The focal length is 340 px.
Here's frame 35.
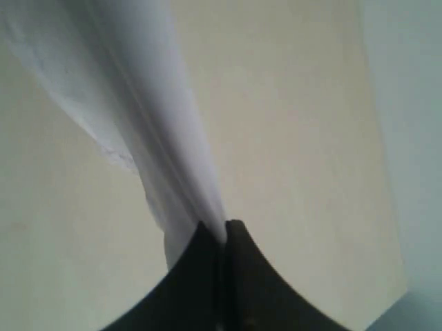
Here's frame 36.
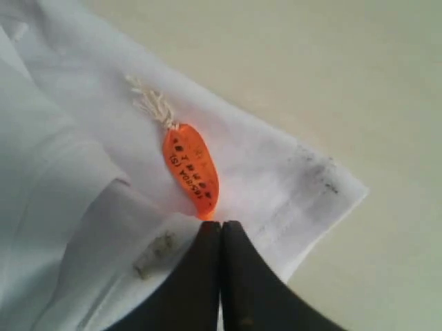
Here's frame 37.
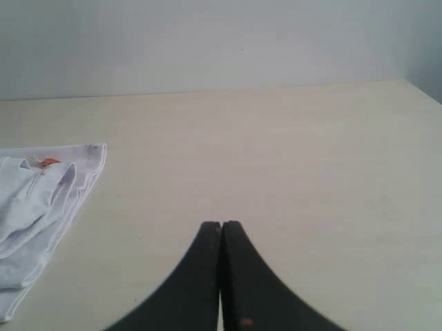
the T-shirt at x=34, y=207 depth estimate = 14.5 in
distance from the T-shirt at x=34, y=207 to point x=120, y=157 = 5.7 in
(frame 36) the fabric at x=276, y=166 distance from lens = 6.1 in
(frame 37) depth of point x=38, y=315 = 11.6 in
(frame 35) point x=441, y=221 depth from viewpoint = 18.1 in
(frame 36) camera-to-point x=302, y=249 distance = 5.9 in
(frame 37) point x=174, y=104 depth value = 25.0 in
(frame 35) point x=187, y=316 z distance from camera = 2.5 in
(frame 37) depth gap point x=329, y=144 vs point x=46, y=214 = 5.5 in
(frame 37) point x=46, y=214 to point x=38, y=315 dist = 4.3 in
